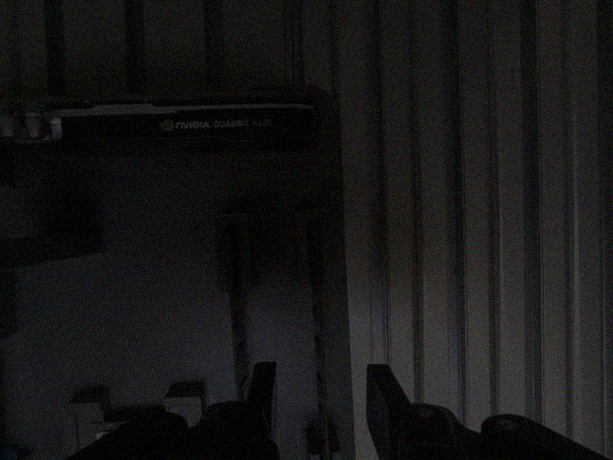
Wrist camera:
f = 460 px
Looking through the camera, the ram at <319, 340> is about 0.224 m away.
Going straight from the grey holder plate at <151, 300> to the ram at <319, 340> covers 0.084 m.
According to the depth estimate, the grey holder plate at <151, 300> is 0.220 m from the camera.
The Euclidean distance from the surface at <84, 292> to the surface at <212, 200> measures 0.076 m.
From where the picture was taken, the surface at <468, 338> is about 0.237 m away.
